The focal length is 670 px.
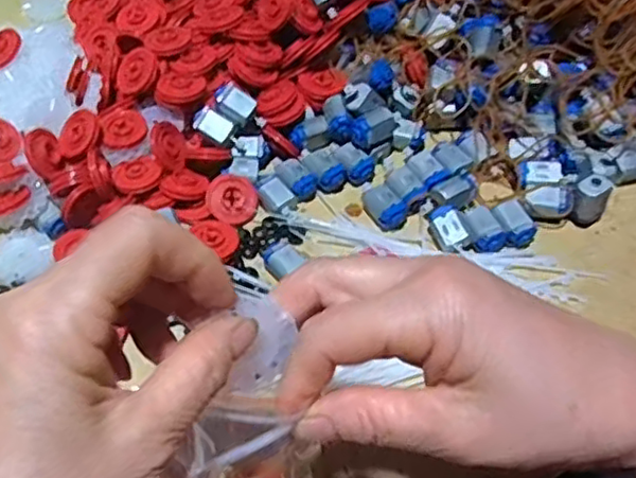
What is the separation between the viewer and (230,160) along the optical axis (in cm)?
43.8

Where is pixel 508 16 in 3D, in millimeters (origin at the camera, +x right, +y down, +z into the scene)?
(126, -149, 493)

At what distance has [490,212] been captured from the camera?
43.2cm

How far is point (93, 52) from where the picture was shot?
490mm

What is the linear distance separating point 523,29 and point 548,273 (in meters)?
0.174

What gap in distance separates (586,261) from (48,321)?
351mm

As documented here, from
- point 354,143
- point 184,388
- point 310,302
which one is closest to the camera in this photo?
point 184,388

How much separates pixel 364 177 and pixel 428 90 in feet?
0.245

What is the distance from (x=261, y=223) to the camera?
431mm

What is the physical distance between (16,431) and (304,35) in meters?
0.372

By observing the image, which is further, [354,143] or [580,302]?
[354,143]

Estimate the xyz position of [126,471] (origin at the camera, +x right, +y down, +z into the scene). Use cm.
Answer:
(-5.4, 6.6, 18.0)

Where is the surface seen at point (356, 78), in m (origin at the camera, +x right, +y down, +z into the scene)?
(0.023, -0.105, 0.462)

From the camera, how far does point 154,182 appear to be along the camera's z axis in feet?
1.386

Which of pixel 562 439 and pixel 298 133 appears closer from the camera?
pixel 562 439

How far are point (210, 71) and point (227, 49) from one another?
20 mm

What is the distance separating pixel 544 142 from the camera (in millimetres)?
458

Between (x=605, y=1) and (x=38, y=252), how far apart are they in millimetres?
382

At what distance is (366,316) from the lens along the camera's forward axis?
223 millimetres

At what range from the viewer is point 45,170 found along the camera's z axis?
40.4cm

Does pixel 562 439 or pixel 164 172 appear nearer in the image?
pixel 562 439

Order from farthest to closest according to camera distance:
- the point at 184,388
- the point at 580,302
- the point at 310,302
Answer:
the point at 580,302 > the point at 310,302 > the point at 184,388

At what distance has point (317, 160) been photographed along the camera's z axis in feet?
1.476
